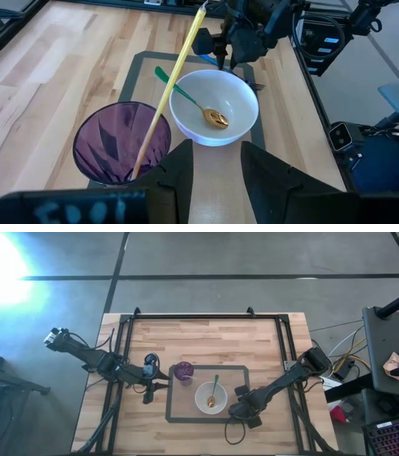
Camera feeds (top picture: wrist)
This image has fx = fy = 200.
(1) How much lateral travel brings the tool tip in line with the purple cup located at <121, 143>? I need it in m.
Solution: 0.119 m left, roughly.
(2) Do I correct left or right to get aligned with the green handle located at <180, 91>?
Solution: Looks like left.
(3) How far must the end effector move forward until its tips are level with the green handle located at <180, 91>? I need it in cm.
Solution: 27.0 cm or so.
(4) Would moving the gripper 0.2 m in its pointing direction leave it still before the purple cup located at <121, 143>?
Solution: No.
